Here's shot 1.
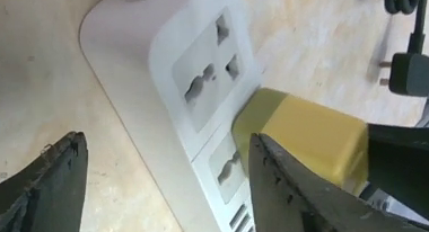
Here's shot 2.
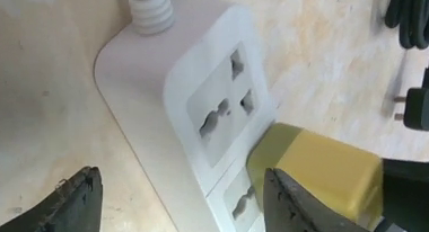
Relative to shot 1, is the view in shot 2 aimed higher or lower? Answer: Higher
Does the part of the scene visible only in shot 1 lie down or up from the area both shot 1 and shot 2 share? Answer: Down
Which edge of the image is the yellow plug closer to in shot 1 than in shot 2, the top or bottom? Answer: Top
